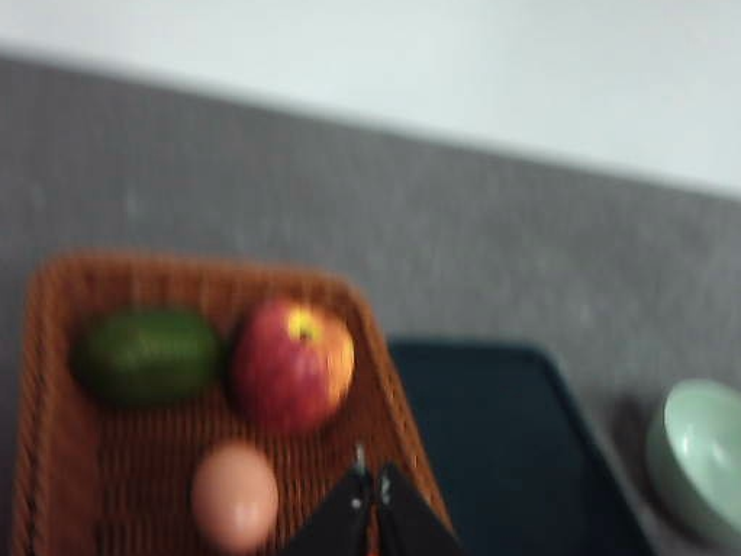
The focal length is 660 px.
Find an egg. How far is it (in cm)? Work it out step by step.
Position in the image: (235, 495)
Opposite edges: (192, 499), (277, 499)
Span in the image = 277 − 192 = 85 px
Actual span ≈ 4.2 cm
Depth = focal length × actual span / span in the image = 660 × 4.2 / 85 = 32.6 cm
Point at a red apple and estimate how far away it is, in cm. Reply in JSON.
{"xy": [292, 363], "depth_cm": 35.7}
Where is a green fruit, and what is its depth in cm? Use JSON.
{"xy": [147, 356], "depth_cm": 34.4}
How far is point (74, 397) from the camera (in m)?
0.337
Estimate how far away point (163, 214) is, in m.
0.515
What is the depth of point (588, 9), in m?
0.719
